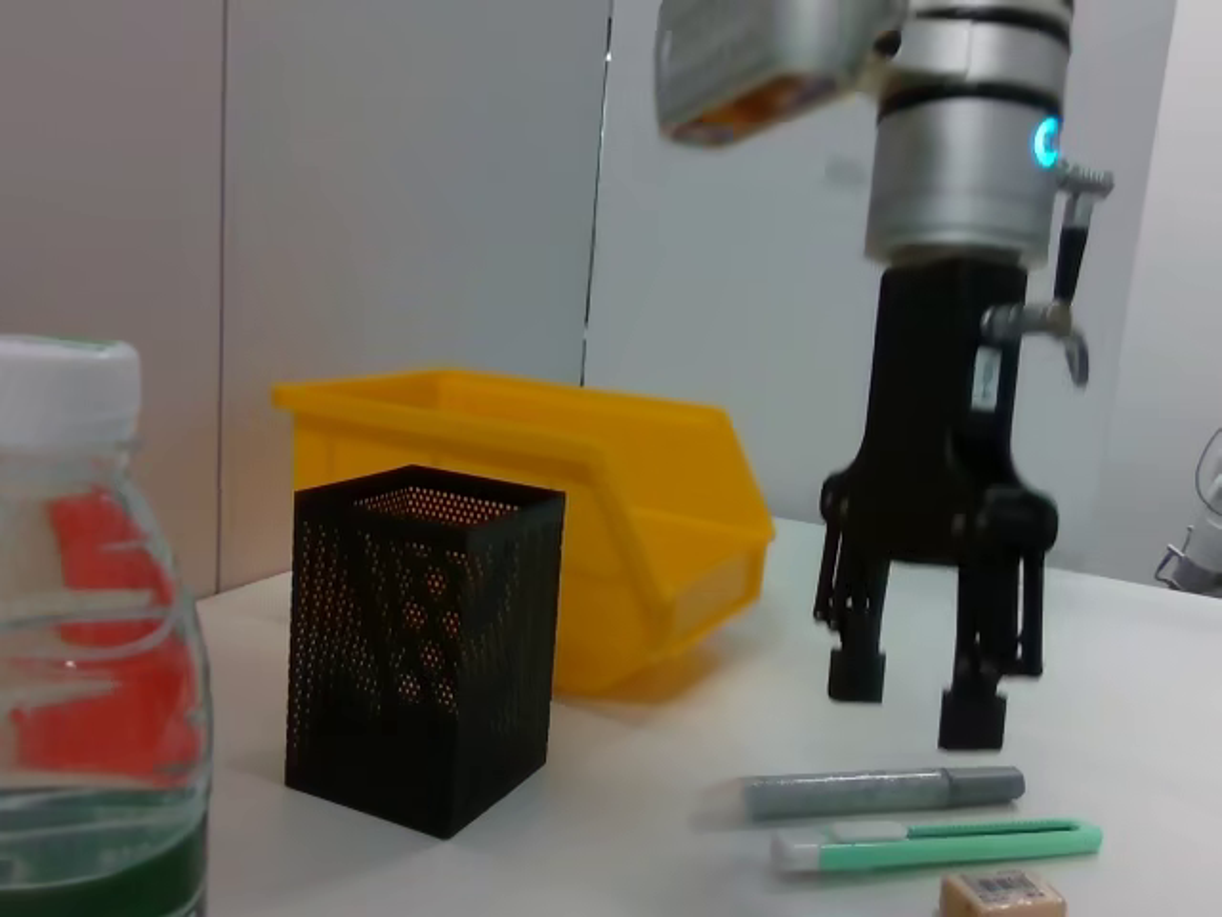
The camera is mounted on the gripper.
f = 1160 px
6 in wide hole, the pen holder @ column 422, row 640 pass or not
Yes
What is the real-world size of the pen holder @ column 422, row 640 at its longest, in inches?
5.3 in.
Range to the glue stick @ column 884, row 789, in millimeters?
The depth is 436 mm.
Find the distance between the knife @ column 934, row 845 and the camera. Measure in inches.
Its depth is about 15.7 in.
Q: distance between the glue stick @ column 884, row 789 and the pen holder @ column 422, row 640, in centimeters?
I'd say 18.3 cm.
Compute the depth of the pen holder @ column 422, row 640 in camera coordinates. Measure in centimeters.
38.8 cm or so.
